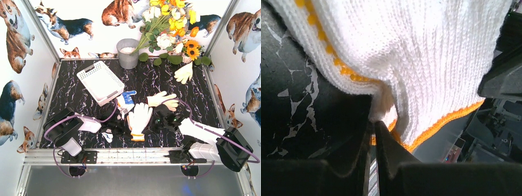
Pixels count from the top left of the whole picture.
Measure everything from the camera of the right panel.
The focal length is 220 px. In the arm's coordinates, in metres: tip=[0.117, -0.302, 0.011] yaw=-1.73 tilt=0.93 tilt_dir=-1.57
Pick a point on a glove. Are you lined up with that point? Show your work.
Glove: at (423, 32)
Spot straight below the gripper: (367, 122)
Gap right in the image ~ 0.011 m
Gap up in the image ~ 0.068 m
Image right, in the arm's axes = (cos(yaw), sin(yaw)) = (cos(-1.73), sin(-1.73)) = (-0.159, -0.987)
Image up, in the arm's axes = (-sin(yaw), cos(yaw)) = (0.987, -0.159)
Move = gap right * image right + gap up * image up = 0.011 * (-0.159, -0.987) + 0.068 * (0.987, -0.159) = (0.065, -0.022) m
Target = tip + move = (0.117, -0.302) + (0.065, -0.022) = (0.182, -0.324) m
Length of the move = sqrt(0.065**2 + (-0.022)**2) = 0.069 m
Lined up (within 0.02 m)? 0.069 >= 0.02, so no
